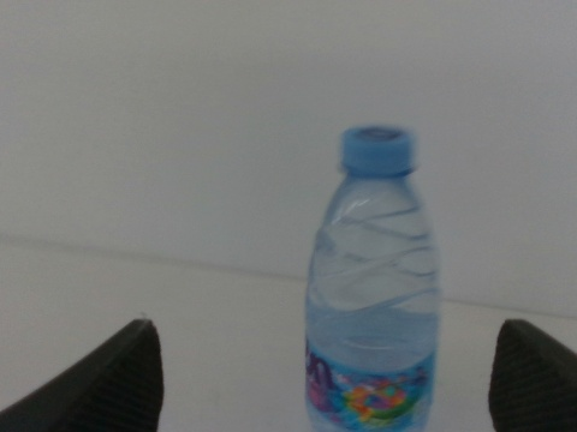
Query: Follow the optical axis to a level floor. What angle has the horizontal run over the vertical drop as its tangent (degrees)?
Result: 64 deg.
